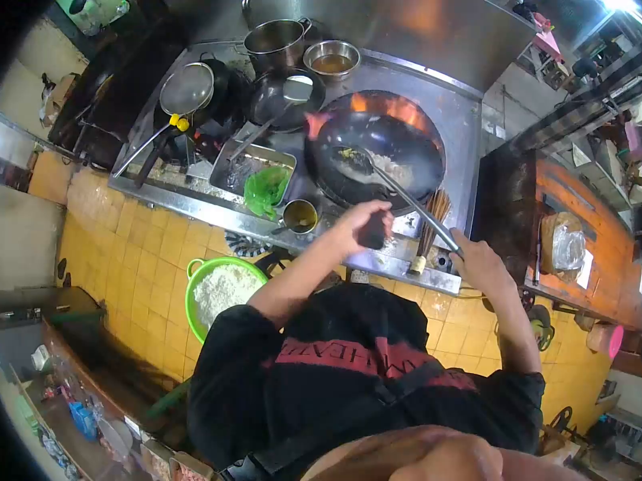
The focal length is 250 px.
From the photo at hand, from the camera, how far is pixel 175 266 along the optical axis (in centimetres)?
140.3

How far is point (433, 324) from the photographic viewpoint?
1.318m

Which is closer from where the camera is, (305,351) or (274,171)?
(305,351)

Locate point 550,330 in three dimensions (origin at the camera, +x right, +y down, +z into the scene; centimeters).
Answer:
(155.9, 63.4, 106.3)

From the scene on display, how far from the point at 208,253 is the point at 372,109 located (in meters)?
1.245

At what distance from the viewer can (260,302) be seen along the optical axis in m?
0.392

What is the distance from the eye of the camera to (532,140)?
2.021 ft

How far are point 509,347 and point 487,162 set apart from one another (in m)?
0.869

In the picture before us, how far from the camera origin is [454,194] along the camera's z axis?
2.511 feet

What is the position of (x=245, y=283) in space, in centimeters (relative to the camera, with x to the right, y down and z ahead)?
(-25.9, 14.5, 81.7)

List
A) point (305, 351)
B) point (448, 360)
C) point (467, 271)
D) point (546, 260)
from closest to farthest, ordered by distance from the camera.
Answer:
1. point (305, 351)
2. point (467, 271)
3. point (546, 260)
4. point (448, 360)

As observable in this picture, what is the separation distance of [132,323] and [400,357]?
6.469 ft

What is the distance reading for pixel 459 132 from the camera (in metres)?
0.767

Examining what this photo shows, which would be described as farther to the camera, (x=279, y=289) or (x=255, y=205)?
(x=255, y=205)

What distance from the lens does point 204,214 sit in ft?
2.412

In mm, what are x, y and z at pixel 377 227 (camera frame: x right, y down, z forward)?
(96, -22, 418)

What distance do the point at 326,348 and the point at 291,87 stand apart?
2.737 feet

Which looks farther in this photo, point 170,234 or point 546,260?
point 170,234

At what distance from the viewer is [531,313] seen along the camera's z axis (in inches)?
45.13

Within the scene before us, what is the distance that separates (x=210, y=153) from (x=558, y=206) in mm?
1264

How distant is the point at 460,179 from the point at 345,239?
2.006 feet

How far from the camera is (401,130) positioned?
70.9 cm

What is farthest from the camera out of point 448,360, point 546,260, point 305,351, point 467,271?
point 448,360
